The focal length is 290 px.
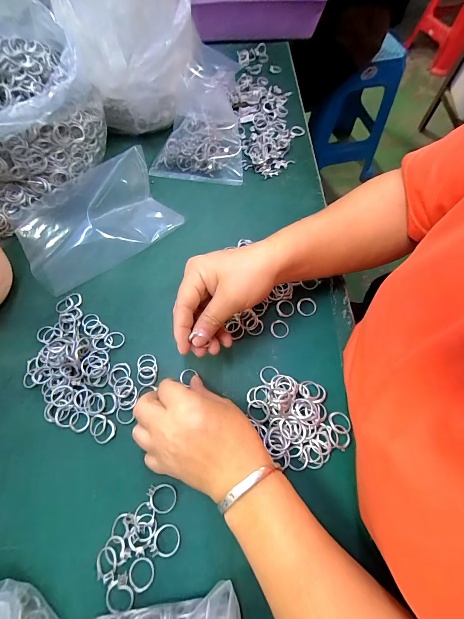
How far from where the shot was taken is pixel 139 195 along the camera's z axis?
0.42 m

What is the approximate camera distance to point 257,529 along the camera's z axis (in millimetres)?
204

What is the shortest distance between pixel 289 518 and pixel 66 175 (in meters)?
0.43

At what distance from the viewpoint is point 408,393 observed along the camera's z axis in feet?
0.68

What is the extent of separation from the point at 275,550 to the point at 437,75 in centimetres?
202.1

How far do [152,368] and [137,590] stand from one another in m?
0.18

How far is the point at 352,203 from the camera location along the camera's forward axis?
30.1 cm

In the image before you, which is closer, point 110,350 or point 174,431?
point 174,431

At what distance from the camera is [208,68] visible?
518 mm

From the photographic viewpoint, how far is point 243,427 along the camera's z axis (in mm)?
241

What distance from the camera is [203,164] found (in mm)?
433

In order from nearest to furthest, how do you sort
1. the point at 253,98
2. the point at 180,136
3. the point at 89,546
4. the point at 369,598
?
the point at 369,598
the point at 89,546
the point at 180,136
the point at 253,98

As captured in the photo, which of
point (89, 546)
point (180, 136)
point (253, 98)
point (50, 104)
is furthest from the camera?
point (253, 98)

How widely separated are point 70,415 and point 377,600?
0.939ft

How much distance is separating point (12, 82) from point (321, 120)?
1.09 metres

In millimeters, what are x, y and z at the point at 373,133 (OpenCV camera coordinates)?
(535, -681, 1138)

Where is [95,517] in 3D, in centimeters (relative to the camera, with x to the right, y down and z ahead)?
(-12.8, 19.1, 26.9)

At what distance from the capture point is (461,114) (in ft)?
3.75

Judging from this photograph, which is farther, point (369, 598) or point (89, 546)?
point (89, 546)

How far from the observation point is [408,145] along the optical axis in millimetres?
1535

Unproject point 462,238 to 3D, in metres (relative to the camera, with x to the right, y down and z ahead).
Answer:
(0.148, -0.046, 0.197)

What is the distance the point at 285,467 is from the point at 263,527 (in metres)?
0.08

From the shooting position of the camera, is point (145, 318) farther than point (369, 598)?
Yes
